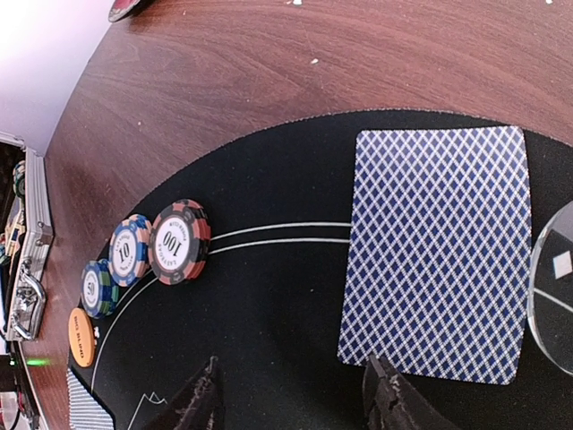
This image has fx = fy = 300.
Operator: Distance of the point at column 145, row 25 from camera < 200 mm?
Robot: Nope.
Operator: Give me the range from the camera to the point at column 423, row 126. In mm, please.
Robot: Approx. 101 mm.
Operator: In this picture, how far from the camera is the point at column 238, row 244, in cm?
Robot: Approx. 13.1 cm.
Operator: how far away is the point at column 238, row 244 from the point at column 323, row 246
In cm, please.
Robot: Approx. 4.0 cm.
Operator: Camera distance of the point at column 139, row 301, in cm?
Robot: Approx. 16.0 cm.
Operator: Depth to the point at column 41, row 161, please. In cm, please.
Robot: Approx. 34.2 cm.
